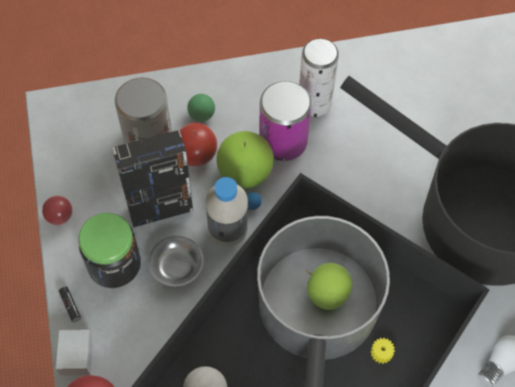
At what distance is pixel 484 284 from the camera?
49.15 inches

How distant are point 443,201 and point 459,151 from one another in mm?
79

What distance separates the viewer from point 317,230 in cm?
121.8

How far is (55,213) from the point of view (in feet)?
4.110

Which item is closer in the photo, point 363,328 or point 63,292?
point 363,328

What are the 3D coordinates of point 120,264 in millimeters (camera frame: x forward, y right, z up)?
(1178, -181, -94)

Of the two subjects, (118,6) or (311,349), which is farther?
(118,6)

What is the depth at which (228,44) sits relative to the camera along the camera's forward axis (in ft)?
7.741

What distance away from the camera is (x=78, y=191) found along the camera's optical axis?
4.306 ft

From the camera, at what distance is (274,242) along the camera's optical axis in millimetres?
1184

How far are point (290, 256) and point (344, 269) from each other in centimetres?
9.5

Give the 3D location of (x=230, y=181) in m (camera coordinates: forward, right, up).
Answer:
(1.180, -0.036, 0.017)

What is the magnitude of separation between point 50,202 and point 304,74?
1.334 ft

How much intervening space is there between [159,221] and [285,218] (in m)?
0.182

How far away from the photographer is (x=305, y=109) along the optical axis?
1252 millimetres

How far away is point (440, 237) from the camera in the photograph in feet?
4.011

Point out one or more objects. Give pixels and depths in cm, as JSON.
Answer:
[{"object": "block", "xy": [74, 352], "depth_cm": 116.7}, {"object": "bulb", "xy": [499, 361], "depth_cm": 115.9}]

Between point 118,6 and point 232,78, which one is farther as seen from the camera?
point 118,6
